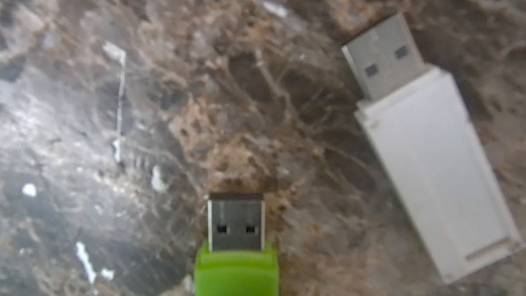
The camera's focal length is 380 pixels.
Q1. Compute the real length of the white usb drive near column 413, row 114. (Unit: millimetres)
A1. 53

Q2. How much distance separates the camera from the white usb drive near column 413, row 114 (millimetres)?
A2. 73

